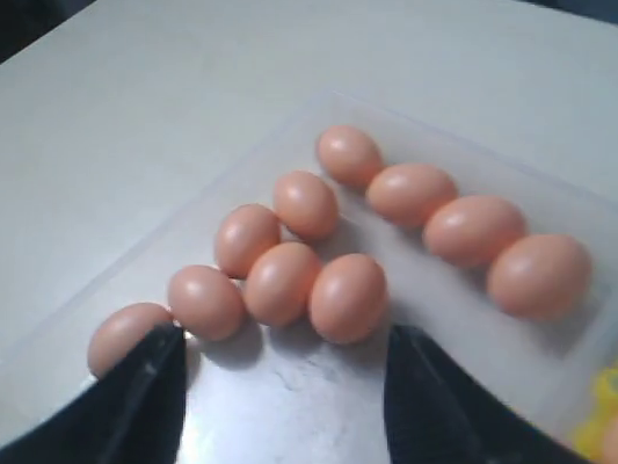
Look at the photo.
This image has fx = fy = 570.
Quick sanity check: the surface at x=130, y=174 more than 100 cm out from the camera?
No
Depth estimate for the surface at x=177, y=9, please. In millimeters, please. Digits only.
676
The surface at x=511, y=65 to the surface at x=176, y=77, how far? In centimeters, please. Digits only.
32.6
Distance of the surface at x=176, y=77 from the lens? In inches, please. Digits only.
23.2
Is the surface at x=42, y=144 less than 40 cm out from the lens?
No
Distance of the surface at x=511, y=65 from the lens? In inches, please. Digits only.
19.3
